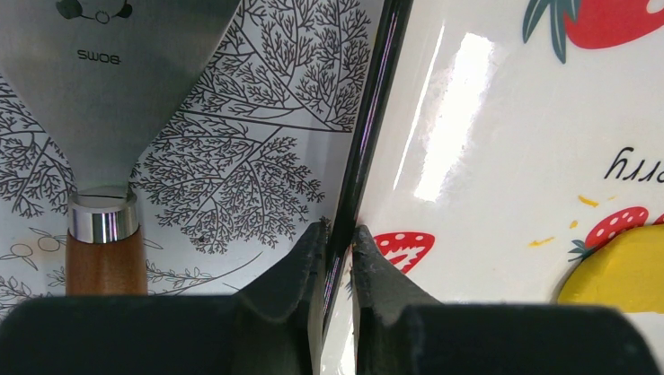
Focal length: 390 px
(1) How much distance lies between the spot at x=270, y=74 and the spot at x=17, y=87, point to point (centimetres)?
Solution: 7.0
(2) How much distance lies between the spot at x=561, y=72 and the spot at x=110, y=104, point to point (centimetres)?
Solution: 15.2
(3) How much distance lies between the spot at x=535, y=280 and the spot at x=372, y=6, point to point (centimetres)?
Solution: 15.8
